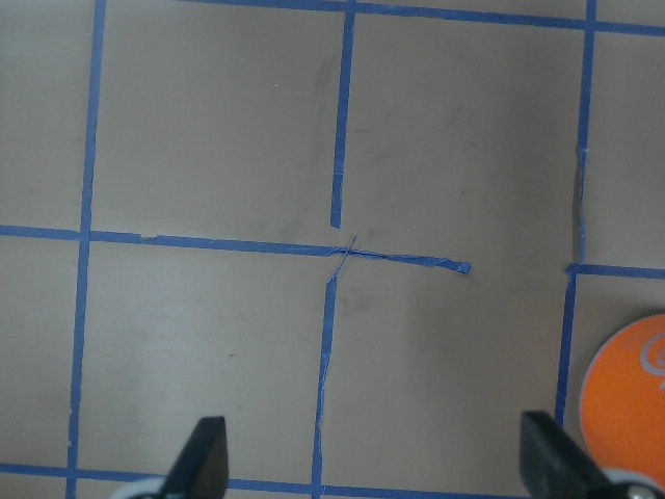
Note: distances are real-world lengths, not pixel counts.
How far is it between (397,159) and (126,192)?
268 mm

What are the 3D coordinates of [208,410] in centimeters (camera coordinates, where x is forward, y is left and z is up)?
(48.1, 12.5, -15.9)

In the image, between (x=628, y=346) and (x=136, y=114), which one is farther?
(x=136, y=114)

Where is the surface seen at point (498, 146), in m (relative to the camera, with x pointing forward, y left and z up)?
(0.474, -0.162, 0.103)

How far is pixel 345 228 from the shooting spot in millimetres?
476

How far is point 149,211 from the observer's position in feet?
1.555

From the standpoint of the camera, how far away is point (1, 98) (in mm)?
469

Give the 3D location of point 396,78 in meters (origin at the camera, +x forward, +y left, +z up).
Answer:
(0.471, -0.061, 0.169)

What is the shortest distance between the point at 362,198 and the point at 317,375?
0.182 metres

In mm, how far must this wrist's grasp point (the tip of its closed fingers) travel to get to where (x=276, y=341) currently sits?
328

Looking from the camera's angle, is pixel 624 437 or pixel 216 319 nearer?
pixel 624 437

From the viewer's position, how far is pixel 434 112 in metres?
0.472

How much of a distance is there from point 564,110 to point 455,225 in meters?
0.155

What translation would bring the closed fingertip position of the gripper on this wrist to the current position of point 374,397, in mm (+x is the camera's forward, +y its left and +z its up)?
(322, -29, -89)

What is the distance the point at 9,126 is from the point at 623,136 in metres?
0.604

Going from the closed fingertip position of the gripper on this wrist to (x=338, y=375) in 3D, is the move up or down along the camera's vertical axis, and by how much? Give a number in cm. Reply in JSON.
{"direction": "down", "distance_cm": 6.7}

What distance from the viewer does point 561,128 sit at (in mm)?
474

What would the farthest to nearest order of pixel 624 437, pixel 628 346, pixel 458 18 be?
pixel 458 18
pixel 628 346
pixel 624 437

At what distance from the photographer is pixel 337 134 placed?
1.551ft

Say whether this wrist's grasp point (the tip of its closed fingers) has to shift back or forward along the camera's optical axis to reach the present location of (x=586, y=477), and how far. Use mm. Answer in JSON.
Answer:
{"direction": "back", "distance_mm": 50}

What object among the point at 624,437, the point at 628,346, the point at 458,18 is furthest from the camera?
the point at 458,18

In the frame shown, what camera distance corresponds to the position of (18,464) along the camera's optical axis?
1.581ft

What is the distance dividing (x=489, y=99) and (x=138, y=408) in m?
0.463

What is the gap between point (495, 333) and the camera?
48.1cm

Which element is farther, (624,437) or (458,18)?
(458,18)

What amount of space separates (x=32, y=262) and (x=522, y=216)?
0.485m

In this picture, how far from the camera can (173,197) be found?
1.554 feet
